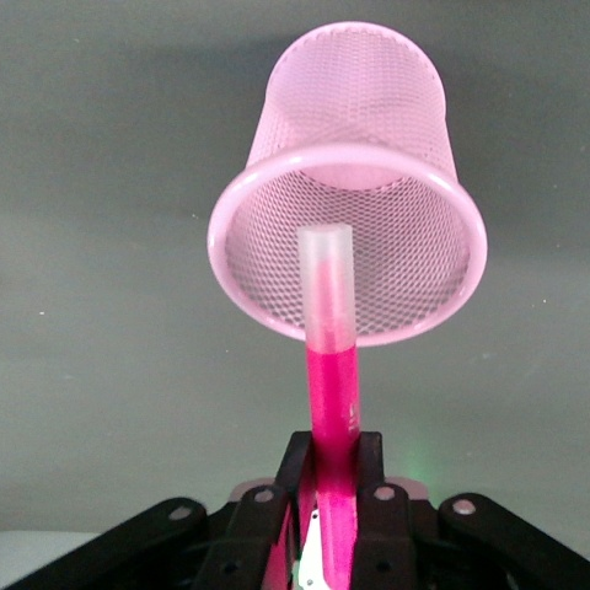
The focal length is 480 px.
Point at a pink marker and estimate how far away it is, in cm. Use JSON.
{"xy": [332, 368], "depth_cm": 13.8}
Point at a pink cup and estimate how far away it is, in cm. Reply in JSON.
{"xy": [352, 98], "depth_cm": 15.2}
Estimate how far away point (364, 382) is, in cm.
40.0
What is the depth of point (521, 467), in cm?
53.7
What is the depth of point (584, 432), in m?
0.466
